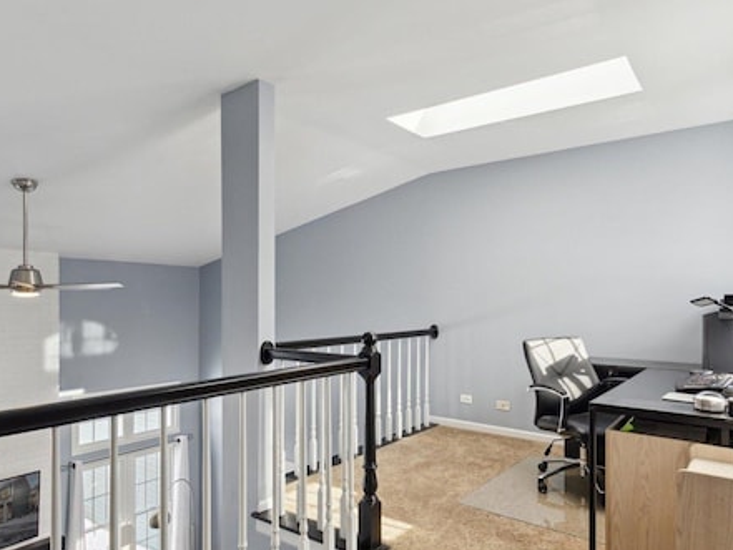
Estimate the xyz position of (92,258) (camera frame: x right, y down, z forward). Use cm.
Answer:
(-315, -18, 613)

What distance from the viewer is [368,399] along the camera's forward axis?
258 centimetres

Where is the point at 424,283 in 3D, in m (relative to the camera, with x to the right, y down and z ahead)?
(0.59, 0.09, 5.28)

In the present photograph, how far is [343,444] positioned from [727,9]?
8.89 feet

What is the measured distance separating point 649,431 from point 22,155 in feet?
13.2

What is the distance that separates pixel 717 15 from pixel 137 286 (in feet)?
20.7

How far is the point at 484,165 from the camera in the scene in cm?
494

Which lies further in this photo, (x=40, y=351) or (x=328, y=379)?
(x=40, y=351)

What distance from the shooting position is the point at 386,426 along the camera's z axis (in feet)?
15.2

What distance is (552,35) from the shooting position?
274cm

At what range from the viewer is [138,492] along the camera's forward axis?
6762 millimetres

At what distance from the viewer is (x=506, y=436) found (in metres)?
4.62

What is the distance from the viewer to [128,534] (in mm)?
5050

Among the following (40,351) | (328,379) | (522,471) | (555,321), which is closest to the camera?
(328,379)

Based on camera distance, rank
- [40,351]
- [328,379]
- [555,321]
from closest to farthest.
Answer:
[328,379]
[555,321]
[40,351]

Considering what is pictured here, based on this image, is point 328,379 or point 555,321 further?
point 555,321

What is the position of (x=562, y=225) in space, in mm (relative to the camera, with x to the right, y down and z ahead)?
(1701, -425, 4510)

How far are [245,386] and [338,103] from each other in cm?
234

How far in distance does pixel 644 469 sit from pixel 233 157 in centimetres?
273

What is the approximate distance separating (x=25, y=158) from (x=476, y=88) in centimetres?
299

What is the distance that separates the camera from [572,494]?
3260mm

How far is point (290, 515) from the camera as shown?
2793 millimetres
